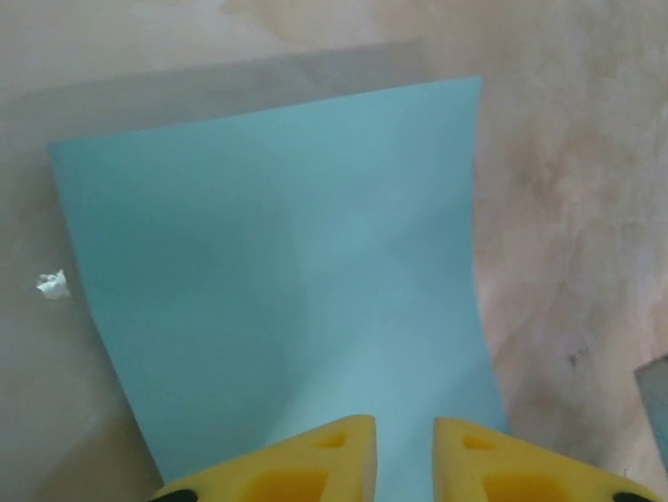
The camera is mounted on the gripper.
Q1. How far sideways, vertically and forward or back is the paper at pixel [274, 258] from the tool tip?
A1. The fingertips need to go 2.8cm left, 2.4cm up and 2.7cm forward.

